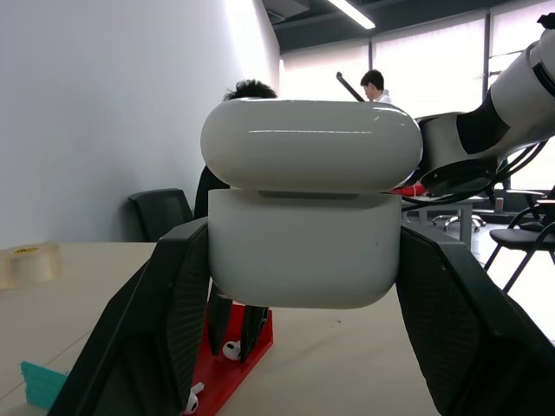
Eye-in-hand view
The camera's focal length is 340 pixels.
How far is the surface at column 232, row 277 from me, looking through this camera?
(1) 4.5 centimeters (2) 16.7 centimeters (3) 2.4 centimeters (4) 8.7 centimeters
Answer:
4
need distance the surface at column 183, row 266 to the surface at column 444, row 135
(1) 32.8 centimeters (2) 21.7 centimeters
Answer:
1
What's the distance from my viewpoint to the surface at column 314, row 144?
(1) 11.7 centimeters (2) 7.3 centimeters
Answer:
2
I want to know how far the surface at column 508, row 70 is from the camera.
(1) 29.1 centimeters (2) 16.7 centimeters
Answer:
1
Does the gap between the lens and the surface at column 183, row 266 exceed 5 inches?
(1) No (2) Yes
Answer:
1
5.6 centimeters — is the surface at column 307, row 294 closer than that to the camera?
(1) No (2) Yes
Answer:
1
